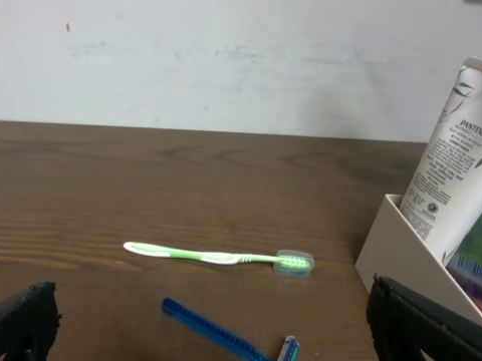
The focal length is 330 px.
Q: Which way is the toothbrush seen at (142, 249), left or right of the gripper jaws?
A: My answer: left.
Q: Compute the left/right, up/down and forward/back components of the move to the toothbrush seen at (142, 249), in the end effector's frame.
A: It's 6.7 centimeters left, 14.2 centimeters down and 20.4 centimeters forward in the gripper's frame.
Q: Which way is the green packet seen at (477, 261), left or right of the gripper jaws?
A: My answer: right.
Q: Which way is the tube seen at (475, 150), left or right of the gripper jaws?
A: My answer: right.
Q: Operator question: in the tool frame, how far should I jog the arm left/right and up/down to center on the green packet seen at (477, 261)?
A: It's 19.8 centimeters right and 8.3 centimeters down.
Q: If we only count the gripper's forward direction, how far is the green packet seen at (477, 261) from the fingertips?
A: 11.5 centimeters or so.
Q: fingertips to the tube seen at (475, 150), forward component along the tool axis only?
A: 12.9 centimeters along the approach axis.
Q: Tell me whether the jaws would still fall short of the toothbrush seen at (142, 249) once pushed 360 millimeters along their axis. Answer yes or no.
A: no
